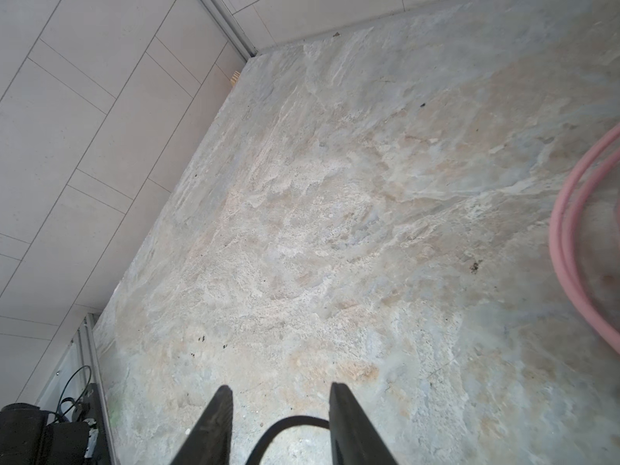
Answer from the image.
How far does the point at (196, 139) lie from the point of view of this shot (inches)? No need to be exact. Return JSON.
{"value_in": 26}
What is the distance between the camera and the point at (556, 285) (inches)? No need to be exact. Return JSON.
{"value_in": 8}
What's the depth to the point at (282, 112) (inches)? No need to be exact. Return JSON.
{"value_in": 18}
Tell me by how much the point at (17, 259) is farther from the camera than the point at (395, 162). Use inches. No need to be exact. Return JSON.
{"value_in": 7}
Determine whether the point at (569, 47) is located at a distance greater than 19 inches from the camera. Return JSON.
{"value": false}
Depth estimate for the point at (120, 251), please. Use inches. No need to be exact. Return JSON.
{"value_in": 23}
